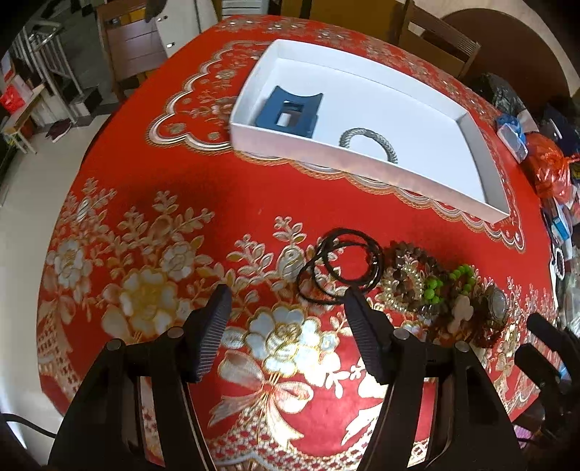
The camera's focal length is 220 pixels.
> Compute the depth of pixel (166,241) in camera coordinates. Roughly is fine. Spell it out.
Six inches.
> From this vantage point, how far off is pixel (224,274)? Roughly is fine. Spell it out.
Six inches.
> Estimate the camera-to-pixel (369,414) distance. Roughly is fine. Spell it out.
Five inches.
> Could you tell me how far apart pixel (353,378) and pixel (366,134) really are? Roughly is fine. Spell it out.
Nine inches.
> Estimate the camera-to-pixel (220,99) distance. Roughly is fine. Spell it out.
Eight inches.
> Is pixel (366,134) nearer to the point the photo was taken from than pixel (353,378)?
No.
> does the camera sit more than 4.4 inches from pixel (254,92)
Yes.
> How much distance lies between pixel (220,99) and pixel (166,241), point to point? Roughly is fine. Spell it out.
Seven inches.
